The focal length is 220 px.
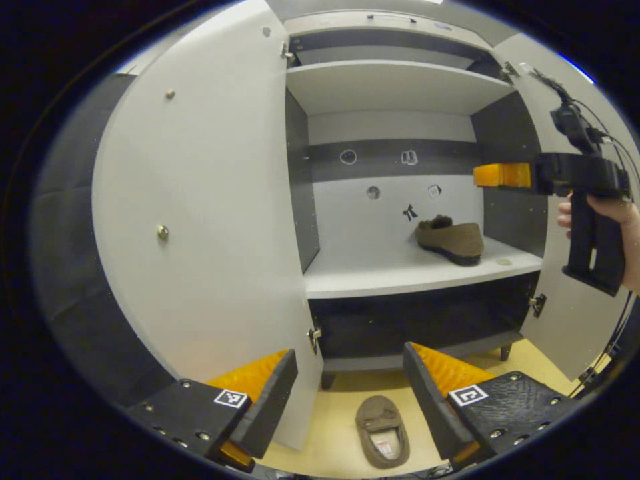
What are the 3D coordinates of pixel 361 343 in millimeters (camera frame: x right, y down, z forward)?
(101, 305, 482)

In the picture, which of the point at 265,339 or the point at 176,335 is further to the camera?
the point at 265,339

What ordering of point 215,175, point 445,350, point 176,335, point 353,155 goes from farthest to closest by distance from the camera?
point 353,155 → point 445,350 → point 215,175 → point 176,335

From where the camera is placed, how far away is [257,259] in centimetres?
19.8

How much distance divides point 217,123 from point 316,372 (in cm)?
44.0

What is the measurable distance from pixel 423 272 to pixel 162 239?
1.276 feet

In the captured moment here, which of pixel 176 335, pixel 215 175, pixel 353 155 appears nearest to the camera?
pixel 176 335

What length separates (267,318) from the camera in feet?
0.651

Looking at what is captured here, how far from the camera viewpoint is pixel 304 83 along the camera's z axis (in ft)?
1.003

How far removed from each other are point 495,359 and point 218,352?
56.7 cm

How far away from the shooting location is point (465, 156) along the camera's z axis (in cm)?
42.7

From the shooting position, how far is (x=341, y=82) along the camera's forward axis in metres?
0.304

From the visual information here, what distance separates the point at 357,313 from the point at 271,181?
1.631 feet

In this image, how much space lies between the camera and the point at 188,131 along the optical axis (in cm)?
10.1

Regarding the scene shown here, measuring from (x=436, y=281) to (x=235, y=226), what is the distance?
0.313 m

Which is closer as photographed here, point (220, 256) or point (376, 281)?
point (220, 256)

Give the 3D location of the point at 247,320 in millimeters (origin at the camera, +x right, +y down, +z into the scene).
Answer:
(-63, 77, 162)

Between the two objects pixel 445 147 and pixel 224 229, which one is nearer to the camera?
pixel 224 229

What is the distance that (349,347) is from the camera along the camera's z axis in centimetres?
47.9

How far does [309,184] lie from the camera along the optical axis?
18.97 inches

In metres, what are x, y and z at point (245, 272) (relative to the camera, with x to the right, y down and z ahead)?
(-0.065, 0.031, 0.173)

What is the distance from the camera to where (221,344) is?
0.392 feet

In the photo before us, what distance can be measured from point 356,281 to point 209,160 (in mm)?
320
